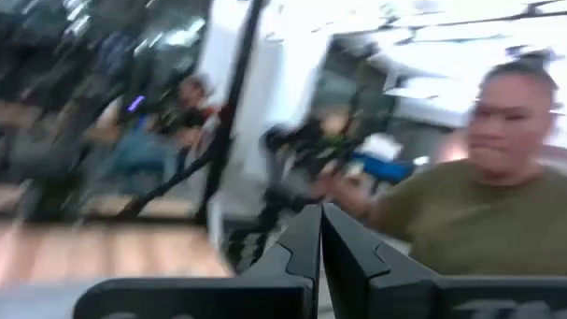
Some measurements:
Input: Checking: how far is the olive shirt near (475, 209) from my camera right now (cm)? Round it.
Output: 64
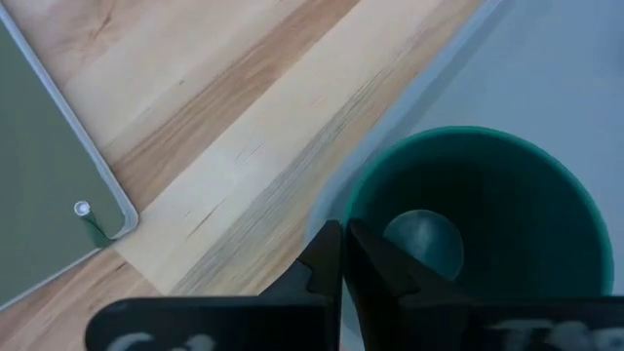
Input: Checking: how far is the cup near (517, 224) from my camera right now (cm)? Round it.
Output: 12
